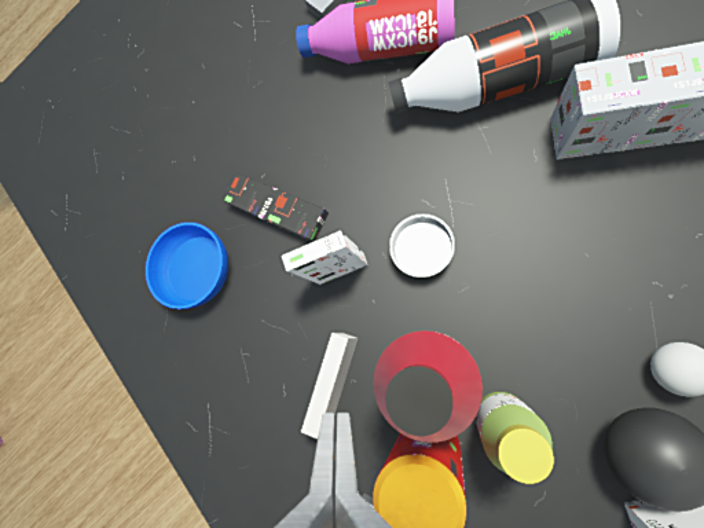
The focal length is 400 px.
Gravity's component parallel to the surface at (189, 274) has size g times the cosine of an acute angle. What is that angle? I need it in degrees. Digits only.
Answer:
90
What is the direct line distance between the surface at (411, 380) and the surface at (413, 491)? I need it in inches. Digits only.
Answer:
3.6
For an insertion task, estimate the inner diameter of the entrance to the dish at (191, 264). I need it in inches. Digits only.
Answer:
3.4
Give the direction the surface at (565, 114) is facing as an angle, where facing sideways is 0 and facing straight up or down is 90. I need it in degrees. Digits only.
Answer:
0
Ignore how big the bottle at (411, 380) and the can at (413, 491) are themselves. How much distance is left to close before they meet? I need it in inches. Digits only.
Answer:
0.3
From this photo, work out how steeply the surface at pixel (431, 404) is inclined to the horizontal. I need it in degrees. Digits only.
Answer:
0
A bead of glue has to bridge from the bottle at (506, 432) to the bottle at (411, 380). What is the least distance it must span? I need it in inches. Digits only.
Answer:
0.6
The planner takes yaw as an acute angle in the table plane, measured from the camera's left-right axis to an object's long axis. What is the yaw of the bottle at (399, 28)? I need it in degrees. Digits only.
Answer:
1
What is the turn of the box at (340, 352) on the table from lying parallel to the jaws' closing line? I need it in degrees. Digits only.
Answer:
72
